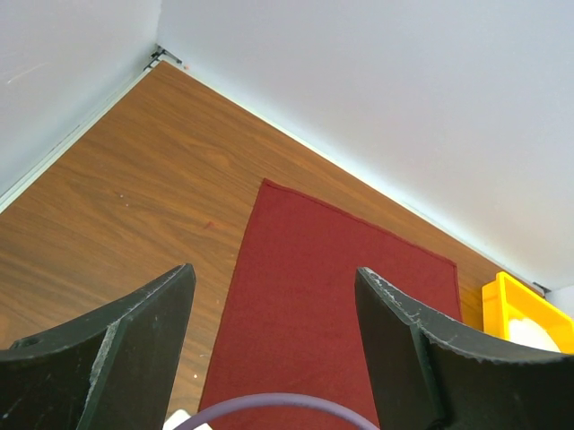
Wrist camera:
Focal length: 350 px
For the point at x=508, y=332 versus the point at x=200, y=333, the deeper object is the point at x=508, y=332.
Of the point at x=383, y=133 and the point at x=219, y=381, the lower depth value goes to the point at x=219, y=381.
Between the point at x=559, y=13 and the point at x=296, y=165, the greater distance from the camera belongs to the point at x=296, y=165.
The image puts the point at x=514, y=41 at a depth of fifty-five centimetres.
